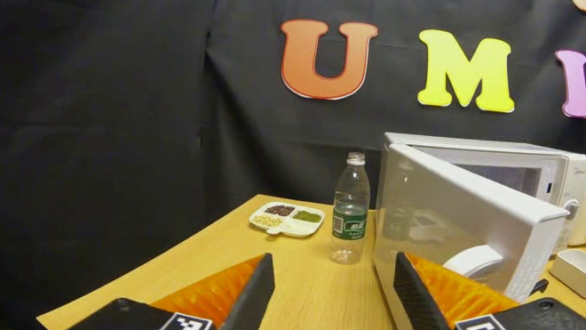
What is the distance between the camera and the microwave door located at (461,222)?
a) 40mm
b) 81mm
c) 167mm
Answer: c
From where the camera sits, does the spot at (134,292) lie nearer than the spot at (289,21)?
a) No
b) Yes
Answer: b
How far is the spot at (131,151) from me, looking through this camera?
a) 356mm
b) 1292mm
c) 2460mm
d) 678mm
Answer: d
what is distance between the microwave door located at (461,222) and the spot at (256,128)
a) 384mm
b) 197mm
c) 101mm
d) 749mm
Answer: d
how far away is the spot at (510,21) from the camera in this shot
a) 1343mm
b) 2782mm
c) 648mm
Answer: c
Estimate how far from the lens the spot at (344,4) is.
a) 776mm
b) 384mm
Answer: a
Need depth of the spot at (256,128) from the camera.
a) 575mm
b) 859mm
c) 385mm
Answer: b
What's the distance from my viewpoint to the spot at (315,26)?
a) 794mm
b) 1717mm
Answer: a
